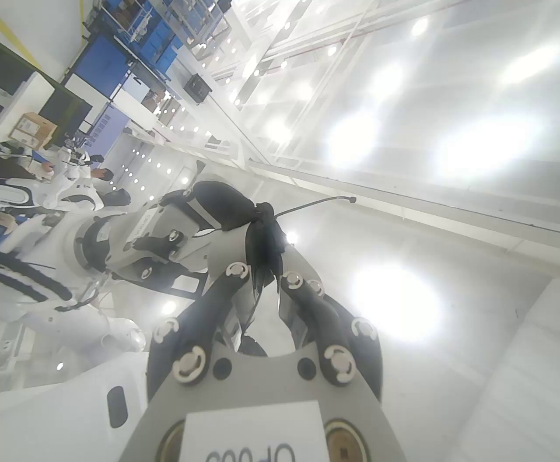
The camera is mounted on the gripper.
(1) So is the spot at (x=194, y=132) further from the camera than 40 ft, would you say?
A. No B. Yes
Solution: A
(2) Which is nearer in depth, the spot at (x=427, y=180) or the spot at (x=289, y=43)?
A. the spot at (x=427, y=180) B. the spot at (x=289, y=43)
Solution: A
(3) If I'm looking through this camera, how far away is the spot at (x=72, y=59)?
A. 17.8 ft B. 12.6 ft
Solution: B
